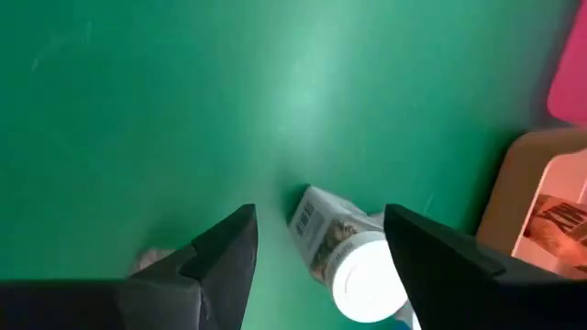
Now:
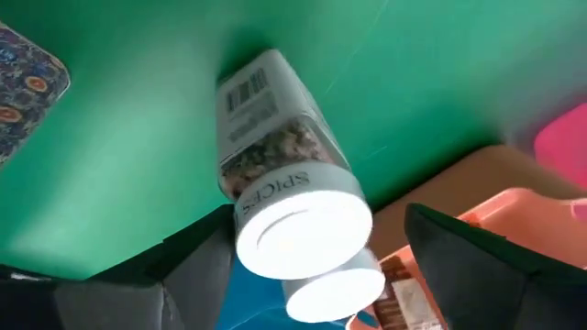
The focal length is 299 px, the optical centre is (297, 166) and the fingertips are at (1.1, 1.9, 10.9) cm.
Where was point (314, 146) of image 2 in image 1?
[352, 227]
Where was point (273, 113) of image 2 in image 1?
[323, 221]
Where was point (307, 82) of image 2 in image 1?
[339, 191]
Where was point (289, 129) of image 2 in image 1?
[334, 225]
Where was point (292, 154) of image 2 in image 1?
[341, 237]
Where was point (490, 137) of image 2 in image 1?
[513, 130]
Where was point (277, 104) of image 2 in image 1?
[323, 216]
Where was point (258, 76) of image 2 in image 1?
[307, 206]
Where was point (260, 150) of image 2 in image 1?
[325, 245]
